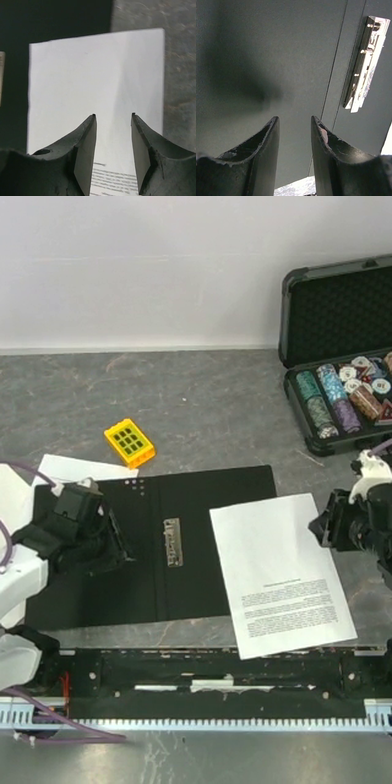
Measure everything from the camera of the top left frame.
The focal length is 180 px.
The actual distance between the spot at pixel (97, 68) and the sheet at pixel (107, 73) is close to 0.6 inches.
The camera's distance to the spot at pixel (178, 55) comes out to 7.8 inches.
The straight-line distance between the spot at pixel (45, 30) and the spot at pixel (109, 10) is 4.4 inches.
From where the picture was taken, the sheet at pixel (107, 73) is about 9.4 inches away.
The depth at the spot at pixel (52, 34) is 11.1 inches.
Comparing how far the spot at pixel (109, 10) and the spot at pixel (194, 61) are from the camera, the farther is the spot at pixel (109, 10).
